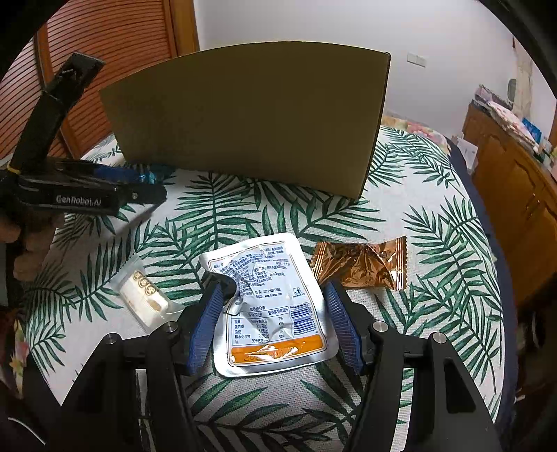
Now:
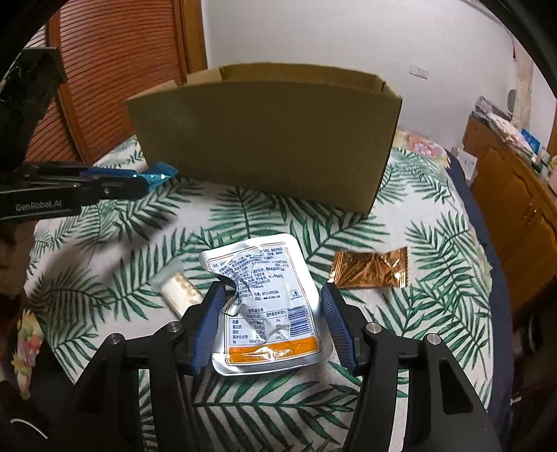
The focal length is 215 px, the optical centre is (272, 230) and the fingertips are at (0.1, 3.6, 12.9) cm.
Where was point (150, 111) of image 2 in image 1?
[126, 98]
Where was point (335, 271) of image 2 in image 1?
[315, 266]
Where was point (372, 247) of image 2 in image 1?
[363, 237]
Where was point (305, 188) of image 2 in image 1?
[285, 170]
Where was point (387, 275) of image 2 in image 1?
[380, 272]
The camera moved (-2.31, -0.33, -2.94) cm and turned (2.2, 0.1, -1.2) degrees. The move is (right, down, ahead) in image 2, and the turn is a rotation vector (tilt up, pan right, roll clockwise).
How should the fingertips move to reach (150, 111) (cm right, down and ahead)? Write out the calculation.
In image 1: (126, 98)
Lens distortion: too large to triangulate
Depth ~ 18.9 cm
Right of the camera ~ -14.1 cm
Down from the camera ~ -13.8 cm
From the fingertips = (right, down, depth) - fingertips = (-14.1, -13.8, 18.9) - (0.1, 3.6, 12.9) = (-14.2, -17.4, 6.0) cm
Between the fingers? no
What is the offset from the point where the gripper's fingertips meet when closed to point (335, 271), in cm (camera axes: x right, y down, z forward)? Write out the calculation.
In image 1: (315, 266)
Lens distortion: too large to triangulate
Depth ~ 16.3 cm
Right of the camera ~ 5.0 cm
Down from the camera ~ 3.2 cm
From the fingertips = (right, down, depth) - fingertips = (5.0, 3.2, 16.3) - (0.1, 3.6, 12.9) = (4.9, -0.4, 3.4) cm
Between the fingers? no
